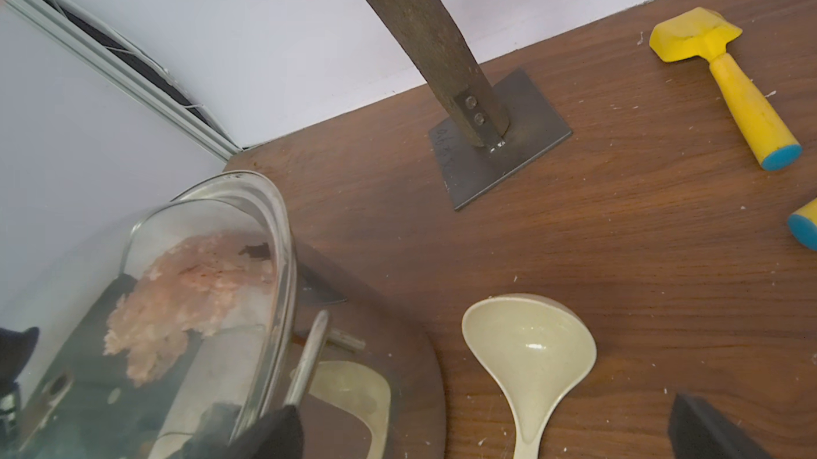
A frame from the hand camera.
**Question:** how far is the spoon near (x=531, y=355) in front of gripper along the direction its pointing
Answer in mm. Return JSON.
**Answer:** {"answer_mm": 142}

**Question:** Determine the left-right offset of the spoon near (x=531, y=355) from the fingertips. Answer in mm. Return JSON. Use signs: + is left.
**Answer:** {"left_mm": -42}

